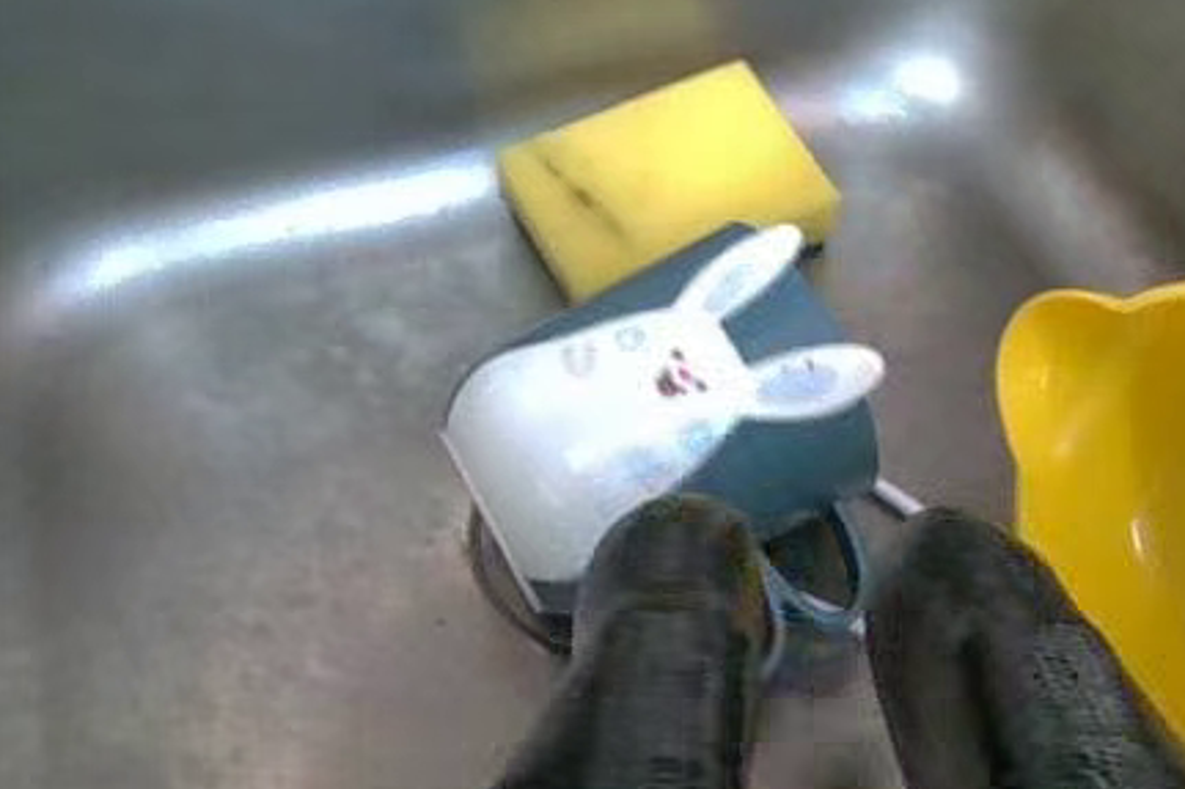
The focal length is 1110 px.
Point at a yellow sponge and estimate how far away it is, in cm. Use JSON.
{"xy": [630, 182], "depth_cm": 33.8}
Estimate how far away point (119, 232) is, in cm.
31.6
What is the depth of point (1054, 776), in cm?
6.4
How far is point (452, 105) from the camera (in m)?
0.341
